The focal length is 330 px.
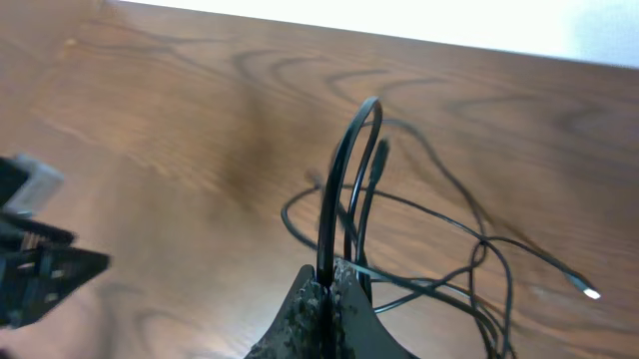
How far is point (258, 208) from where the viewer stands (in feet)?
1.623

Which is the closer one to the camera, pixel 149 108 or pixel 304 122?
pixel 304 122

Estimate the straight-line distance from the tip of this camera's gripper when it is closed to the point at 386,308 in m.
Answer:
0.339

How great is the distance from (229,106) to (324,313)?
0.557 metres

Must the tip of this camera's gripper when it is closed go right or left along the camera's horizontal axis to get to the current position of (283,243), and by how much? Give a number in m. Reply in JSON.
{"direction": "left", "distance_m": 0.048}

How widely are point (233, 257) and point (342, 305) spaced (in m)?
0.442

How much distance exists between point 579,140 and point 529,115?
0.063 m

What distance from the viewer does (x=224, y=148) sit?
551 millimetres

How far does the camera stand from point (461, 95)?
0.457m

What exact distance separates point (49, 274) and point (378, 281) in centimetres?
34.0

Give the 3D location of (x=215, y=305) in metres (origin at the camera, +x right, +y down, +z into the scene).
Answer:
(-0.146, 0.184, 0.466)

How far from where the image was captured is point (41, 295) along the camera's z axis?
269 mm

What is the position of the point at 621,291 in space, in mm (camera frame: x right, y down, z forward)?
(320, 119, 338)

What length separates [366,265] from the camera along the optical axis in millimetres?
420

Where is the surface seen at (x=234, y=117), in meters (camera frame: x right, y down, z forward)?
(-0.144, -0.107, 0.567)

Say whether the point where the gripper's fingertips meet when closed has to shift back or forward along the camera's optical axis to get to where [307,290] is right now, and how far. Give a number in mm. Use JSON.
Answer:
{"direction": "back", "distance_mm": 18}

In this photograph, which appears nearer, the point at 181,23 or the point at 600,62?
the point at 600,62

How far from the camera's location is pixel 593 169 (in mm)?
380

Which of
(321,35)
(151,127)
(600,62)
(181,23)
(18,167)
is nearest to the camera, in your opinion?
(18,167)

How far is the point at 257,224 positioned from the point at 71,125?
52.5cm

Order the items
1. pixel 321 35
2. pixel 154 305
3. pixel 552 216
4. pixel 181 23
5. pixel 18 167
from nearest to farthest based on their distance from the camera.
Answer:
pixel 18 167, pixel 552 216, pixel 154 305, pixel 321 35, pixel 181 23

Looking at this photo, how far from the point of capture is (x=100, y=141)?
65.3cm

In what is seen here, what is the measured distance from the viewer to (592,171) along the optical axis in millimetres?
380

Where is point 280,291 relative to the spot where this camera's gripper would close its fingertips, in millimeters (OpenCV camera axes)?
(-50, 121, 349)

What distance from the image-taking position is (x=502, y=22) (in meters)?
0.418

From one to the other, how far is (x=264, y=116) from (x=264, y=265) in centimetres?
24.6
